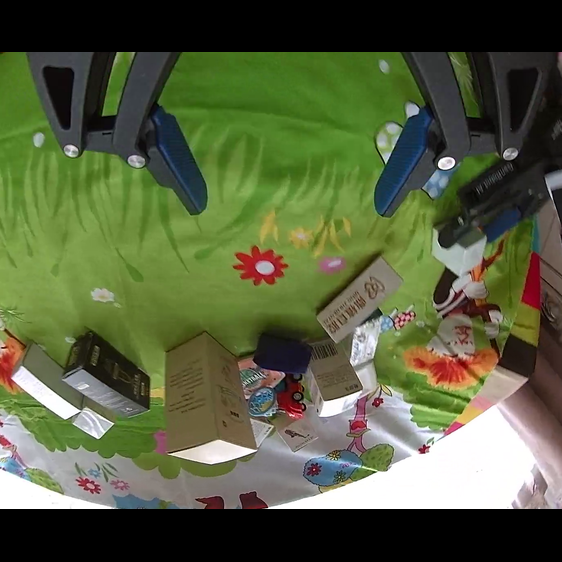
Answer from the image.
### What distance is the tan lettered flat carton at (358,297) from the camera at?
That's 20.5 centimeters.

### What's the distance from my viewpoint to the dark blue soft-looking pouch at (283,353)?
The depth is 21.6 centimeters.

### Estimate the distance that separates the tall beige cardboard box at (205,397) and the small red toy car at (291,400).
11.6 centimeters

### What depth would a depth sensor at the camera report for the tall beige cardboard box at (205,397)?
Depth: 15.8 centimeters.

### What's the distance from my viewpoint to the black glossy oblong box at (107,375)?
Roughly 16.2 centimeters from the viewpoint.

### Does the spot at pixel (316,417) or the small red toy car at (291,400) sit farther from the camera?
The spot at pixel (316,417) sits farther back.

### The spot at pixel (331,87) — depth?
Somewhere near 12.0 centimeters.

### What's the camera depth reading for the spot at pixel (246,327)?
It's 21.7 centimeters away.

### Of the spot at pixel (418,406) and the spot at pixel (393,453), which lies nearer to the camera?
The spot at pixel (418,406) is nearer the lens.

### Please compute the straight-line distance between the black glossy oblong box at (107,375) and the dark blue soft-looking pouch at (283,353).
Looks like 15.7 centimeters.

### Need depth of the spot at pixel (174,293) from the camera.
Around 17.6 centimeters.

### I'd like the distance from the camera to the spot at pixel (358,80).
About 11.8 centimeters from the camera.

